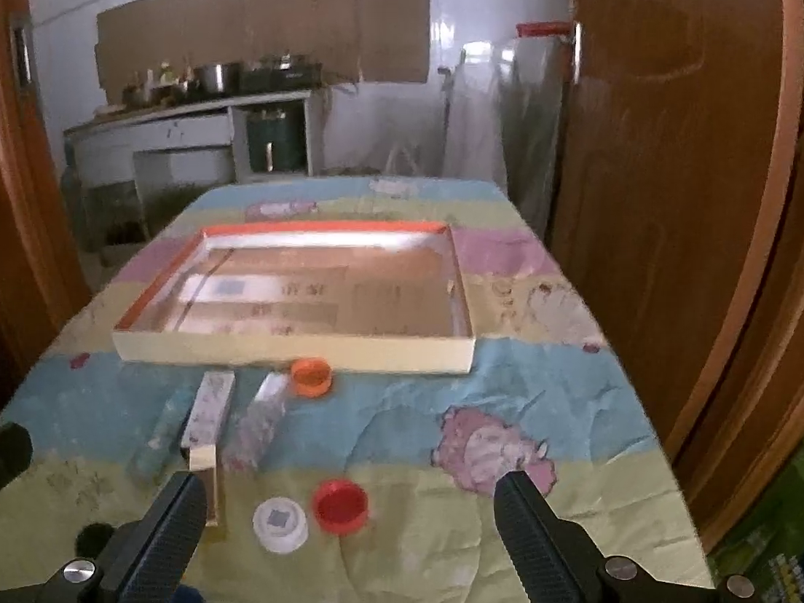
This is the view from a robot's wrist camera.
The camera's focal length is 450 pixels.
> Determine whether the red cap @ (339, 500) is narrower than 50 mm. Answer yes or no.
Yes.
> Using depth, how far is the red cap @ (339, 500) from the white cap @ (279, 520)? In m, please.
0.036 m.
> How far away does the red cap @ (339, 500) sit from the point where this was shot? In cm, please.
24.2 cm.
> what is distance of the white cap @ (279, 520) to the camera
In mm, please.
230 mm.
